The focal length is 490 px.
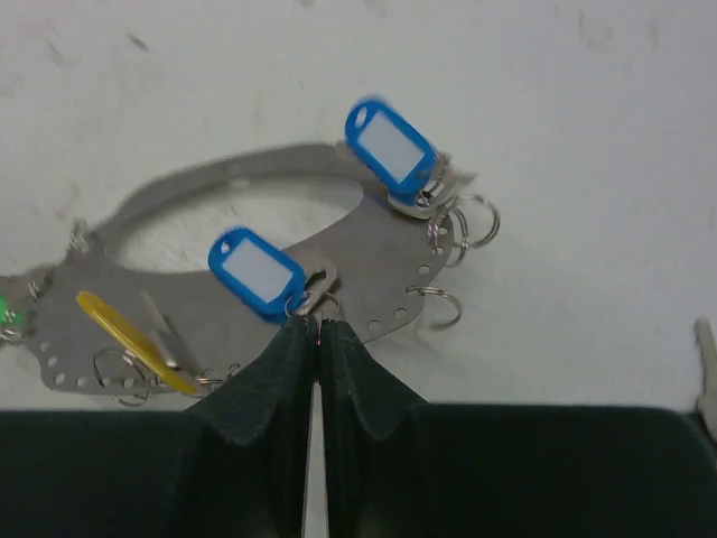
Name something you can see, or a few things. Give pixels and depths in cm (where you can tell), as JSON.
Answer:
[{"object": "yellow tag", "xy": [118, 335], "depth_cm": 17.0}, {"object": "keyring", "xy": [458, 305]}]

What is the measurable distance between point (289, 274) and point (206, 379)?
4.9 cm

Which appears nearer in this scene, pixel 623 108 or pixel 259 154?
pixel 259 154

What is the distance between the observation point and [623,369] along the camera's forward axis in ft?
0.74

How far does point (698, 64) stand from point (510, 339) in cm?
19.2

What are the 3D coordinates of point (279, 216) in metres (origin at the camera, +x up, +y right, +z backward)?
(0.025, -0.038, -0.230)

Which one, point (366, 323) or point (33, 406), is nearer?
point (366, 323)

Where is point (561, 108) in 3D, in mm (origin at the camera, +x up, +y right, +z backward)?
(84, 106, -260)

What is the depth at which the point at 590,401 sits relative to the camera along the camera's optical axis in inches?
8.70

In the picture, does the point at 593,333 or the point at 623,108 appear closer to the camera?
the point at 593,333

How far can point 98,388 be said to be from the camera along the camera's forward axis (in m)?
0.19

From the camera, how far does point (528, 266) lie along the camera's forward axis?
0.772 ft

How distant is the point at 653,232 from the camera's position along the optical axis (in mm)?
246

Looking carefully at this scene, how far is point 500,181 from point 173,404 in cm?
18.6

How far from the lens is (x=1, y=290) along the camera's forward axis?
20.1 centimetres

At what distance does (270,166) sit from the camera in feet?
0.74

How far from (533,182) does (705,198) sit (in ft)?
0.29

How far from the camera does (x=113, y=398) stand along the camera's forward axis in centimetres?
19.9
